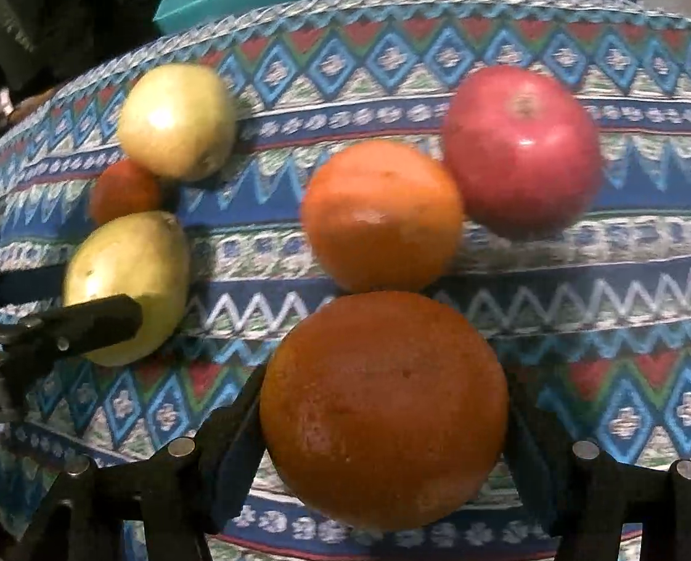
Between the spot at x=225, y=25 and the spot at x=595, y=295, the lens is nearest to the spot at x=595, y=295.
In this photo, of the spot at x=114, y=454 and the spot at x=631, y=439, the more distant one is the spot at x=114, y=454.
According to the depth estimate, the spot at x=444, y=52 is 190 mm from the camera.
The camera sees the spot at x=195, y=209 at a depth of 207 mm.
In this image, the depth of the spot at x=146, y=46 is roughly 241 mm.
